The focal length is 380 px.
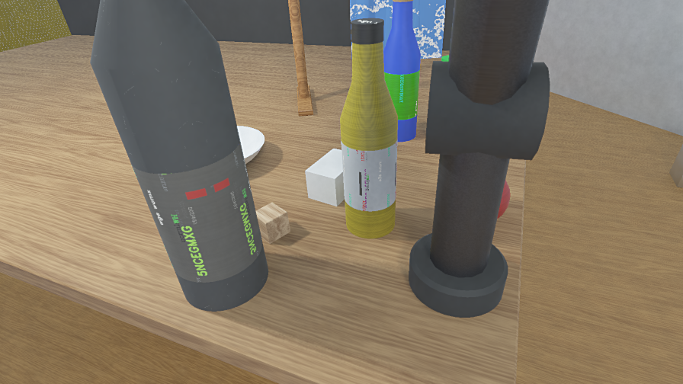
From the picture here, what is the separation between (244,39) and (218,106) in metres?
1.234

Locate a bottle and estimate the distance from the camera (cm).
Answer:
(369, 136), 37.7 cm

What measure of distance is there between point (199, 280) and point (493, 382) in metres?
0.261

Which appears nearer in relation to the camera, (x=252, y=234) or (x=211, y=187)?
(x=211, y=187)

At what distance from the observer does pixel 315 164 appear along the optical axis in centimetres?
51.7

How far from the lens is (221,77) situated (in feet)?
0.940

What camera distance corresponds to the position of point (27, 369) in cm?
132.7

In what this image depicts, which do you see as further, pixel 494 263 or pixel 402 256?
pixel 402 256

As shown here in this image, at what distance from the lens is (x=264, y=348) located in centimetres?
33.5

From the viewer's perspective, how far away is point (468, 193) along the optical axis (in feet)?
0.971

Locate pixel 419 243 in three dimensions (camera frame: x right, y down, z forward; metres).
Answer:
(0.078, 0.052, 0.386)

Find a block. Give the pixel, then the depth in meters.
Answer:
(326, 179), 0.491 meters

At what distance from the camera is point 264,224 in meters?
0.436

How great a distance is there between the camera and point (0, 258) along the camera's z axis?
455 millimetres

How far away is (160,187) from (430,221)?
306 mm

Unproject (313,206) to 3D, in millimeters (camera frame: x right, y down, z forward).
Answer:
(-37, 20, 509)

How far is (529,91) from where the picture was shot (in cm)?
24.7

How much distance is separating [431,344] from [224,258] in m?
0.195

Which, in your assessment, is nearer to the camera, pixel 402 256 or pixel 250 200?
pixel 250 200
